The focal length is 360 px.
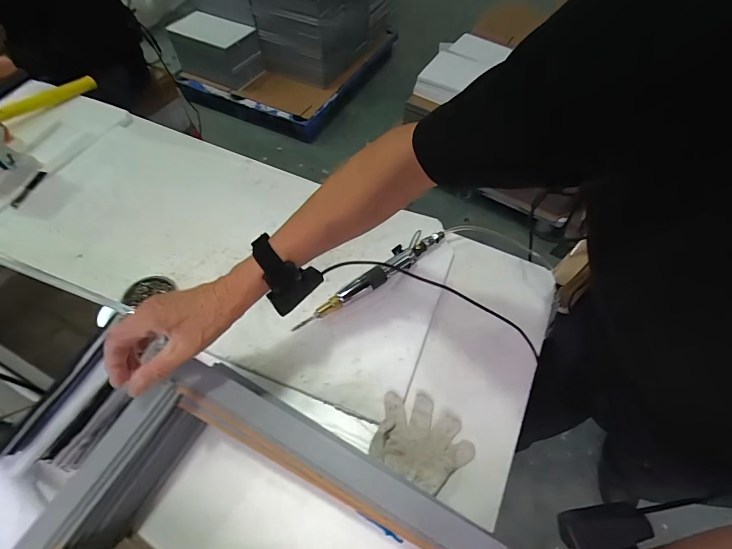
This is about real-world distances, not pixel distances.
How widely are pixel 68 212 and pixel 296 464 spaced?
734mm

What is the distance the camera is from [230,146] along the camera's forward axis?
2.607 meters

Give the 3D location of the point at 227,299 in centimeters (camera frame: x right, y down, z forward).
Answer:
(-14.3, 2.7, 38.1)

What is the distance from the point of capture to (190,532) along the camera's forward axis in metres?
0.466

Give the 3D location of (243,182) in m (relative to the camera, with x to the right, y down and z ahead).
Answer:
(-0.265, -0.201, 0.795)

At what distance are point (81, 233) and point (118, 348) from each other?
500 millimetres

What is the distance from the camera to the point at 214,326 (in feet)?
1.246

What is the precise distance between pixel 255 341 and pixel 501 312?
0.413 metres

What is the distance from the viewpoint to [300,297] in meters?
0.459

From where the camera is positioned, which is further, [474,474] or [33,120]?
[33,120]

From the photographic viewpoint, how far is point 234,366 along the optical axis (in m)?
0.573

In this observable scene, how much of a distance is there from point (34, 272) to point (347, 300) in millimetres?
446

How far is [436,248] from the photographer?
0.678 metres

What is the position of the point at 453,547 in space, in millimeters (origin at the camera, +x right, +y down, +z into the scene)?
(85, 262, 343)

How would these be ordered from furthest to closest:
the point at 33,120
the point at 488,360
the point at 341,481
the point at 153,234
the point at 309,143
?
the point at 309,143 → the point at 33,120 → the point at 153,234 → the point at 488,360 → the point at 341,481

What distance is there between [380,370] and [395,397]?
1.87 inches

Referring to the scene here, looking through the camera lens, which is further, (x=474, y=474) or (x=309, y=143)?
(x=309, y=143)

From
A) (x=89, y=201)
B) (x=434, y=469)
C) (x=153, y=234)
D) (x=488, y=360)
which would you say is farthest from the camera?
(x=89, y=201)

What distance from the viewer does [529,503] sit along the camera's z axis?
1.120 metres

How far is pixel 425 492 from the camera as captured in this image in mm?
464

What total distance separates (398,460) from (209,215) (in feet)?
1.871

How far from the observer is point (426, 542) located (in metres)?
0.350

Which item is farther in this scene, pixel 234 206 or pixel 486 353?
pixel 234 206
